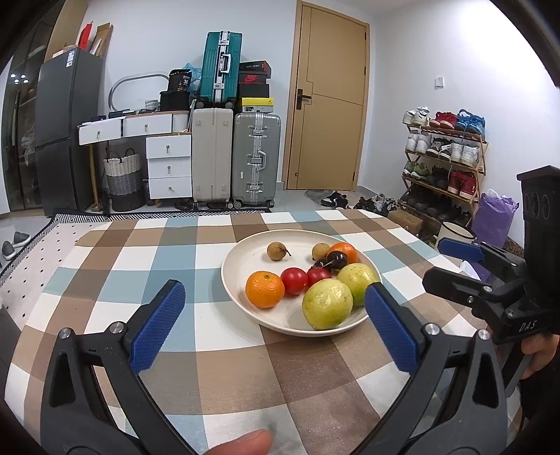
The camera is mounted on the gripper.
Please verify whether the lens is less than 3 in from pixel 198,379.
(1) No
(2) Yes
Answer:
1
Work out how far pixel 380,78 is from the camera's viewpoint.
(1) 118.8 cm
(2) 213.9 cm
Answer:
2
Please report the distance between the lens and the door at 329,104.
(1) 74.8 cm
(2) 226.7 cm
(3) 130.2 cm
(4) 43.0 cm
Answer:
2
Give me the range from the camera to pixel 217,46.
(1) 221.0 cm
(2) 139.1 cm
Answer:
2
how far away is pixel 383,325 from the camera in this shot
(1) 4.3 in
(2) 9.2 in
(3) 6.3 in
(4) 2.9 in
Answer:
4
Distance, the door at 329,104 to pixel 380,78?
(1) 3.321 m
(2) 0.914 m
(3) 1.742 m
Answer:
2
